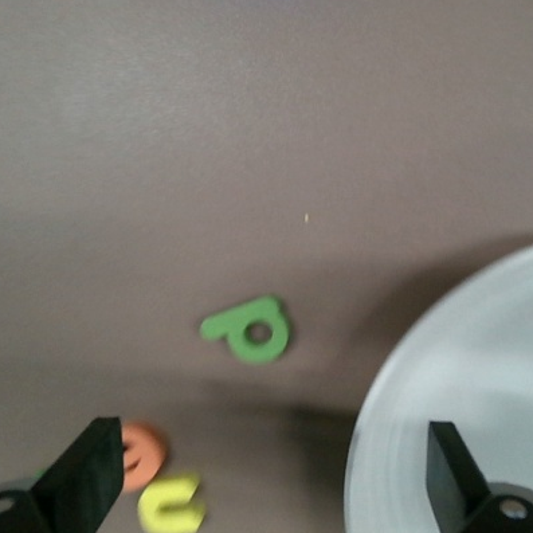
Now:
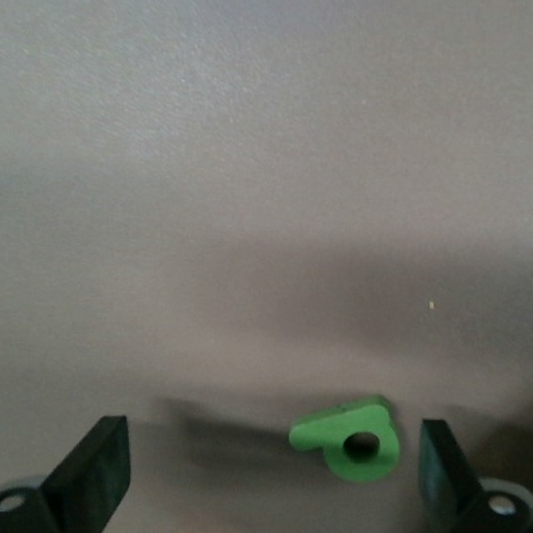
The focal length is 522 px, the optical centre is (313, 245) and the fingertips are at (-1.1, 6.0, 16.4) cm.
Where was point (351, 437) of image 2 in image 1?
[248, 325]
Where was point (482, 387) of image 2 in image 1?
[348, 284]
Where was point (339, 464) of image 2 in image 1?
[242, 348]
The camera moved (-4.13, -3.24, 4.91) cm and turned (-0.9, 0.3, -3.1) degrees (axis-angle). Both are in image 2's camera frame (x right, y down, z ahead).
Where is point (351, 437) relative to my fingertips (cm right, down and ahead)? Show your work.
Match in image 1: (248, 325)
Lens distortion: small
With the camera's turn undone = (248, 325) rotated by (0.9, -0.3, 3.1) degrees = (241, 313)
Disparity in y = 313 - 437 = -124 px
Pixels from centre = 313 - 245 = 68 px
Depth = (focal length · move down - pixels from centre · move ahead) / disparity = (522 · (-3.24) - 68 · 4.91) / (-124) = (-1691.28 - 333.88) / (-124) = -2025.16 / (-124) = 16.3 cm
Right of the camera = (x - centre x) · depth / focal length = (351 - 313) · 16.3 / 522 = 1.2 cm
Down from the camera = (y - centre y) · depth / focal length = (437 - 245) · 16.3 / 522 = 6.0 cm
Offset = (right, down, depth) - fingertips = (1.2, 6.0, 16.3) - (-1.1, 6.0, 16.4) = (2.3, 0.0, -0.1) cm
Between the fingers? maybe
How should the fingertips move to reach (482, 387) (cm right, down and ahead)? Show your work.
Match in image 1: (348, 284)
Lens distortion: small
With the camera's turn undone = (348, 284) rotated by (0.9, -0.3, 3.1) degrees = (343, 278)
Disparity in x = 343 - 482 = -139 px
Pixels from centre = 343 - 313 = 30 px
Depth = (focal length · move right - pixels from centre · move ahead) / disparity = (522 · (-4.13) - 30 · 4.91) / (-139) = (-2155.86 - 147.3) / (-139) = -2303.16 / (-139) = 16.6 cm
Right of the camera = (x - centre x) · depth / focal length = (482 - 313) · 16.6 / 522 = 5.4 cm
Down from the camera = (y - centre y) · depth / focal length = (387 - 245) · 16.6 / 522 = 4.5 cm
Offset = (right, down, depth) - fingertips = (5.4, 4.5, 16.6) - (-1.1, 6.0, 16.4) = (6.5, -1.5, 0.2) cm
Between the fingers? no
